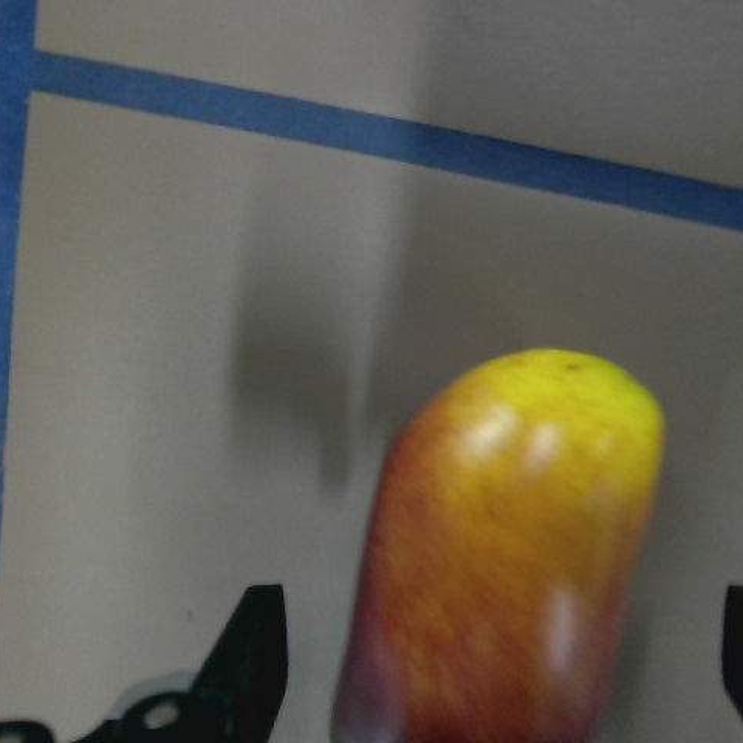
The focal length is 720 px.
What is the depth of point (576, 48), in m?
0.174
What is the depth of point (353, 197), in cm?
18.4
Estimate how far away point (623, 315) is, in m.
0.191
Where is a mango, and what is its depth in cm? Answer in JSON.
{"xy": [513, 502], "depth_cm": 16.1}
